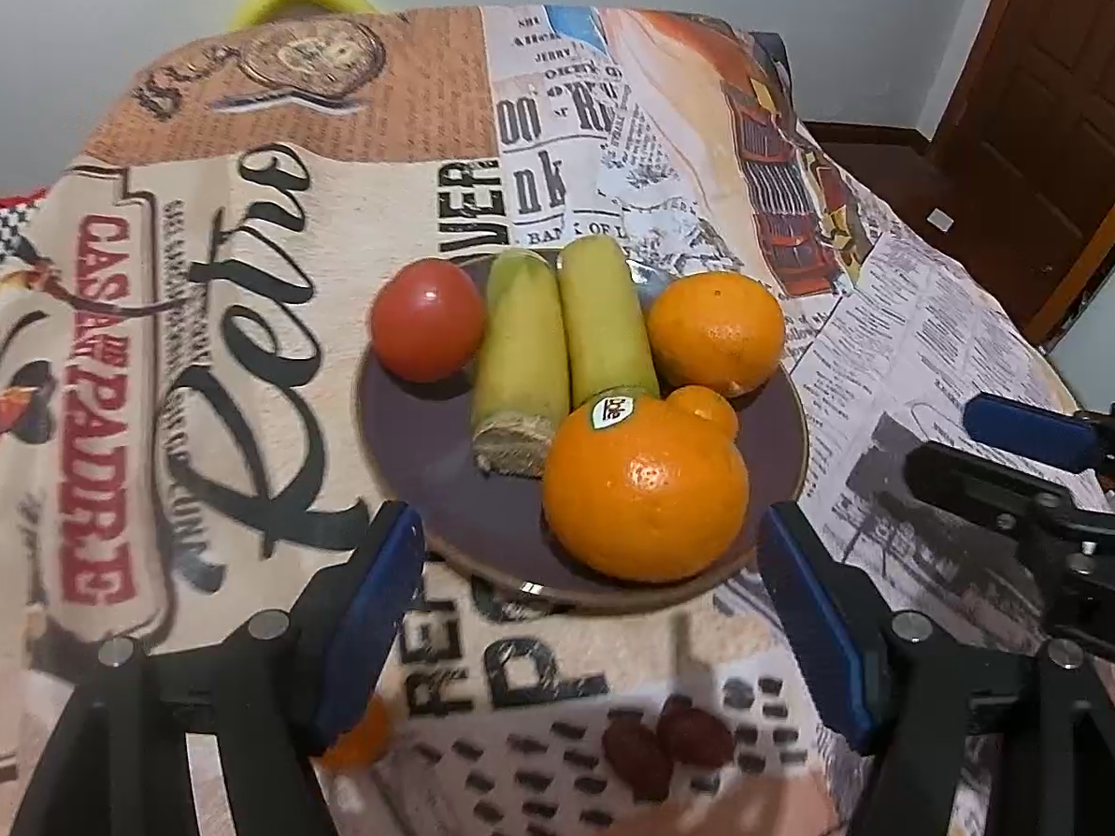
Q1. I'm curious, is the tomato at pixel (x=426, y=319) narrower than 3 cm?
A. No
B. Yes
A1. A

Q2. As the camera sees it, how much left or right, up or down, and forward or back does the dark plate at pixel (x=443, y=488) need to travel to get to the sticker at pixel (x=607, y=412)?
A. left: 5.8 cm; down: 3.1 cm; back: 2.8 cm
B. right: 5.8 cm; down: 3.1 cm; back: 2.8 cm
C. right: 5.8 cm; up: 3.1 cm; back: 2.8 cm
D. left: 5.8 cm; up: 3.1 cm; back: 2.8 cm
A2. C

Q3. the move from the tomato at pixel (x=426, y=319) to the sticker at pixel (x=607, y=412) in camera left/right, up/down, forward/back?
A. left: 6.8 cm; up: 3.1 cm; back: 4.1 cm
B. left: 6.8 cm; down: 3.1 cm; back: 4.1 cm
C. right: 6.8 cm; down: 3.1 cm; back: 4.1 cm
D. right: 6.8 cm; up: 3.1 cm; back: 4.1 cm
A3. C

